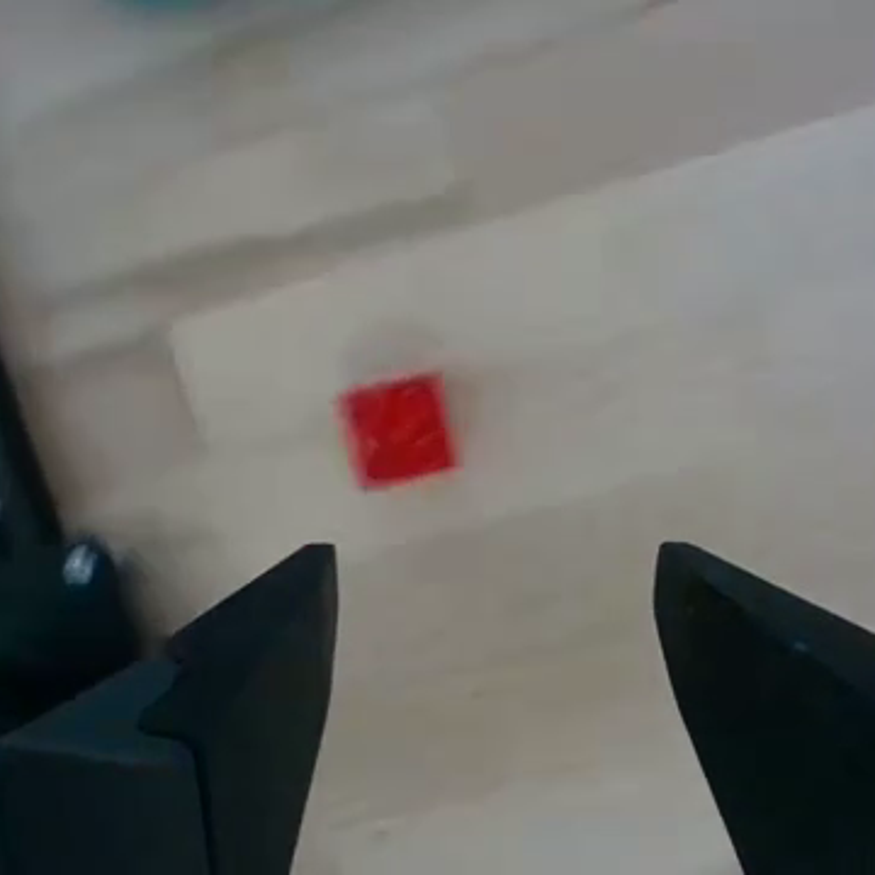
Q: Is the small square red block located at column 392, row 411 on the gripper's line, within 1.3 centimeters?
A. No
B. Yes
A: A.
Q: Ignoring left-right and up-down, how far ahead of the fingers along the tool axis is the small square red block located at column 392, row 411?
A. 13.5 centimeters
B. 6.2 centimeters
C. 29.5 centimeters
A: A.
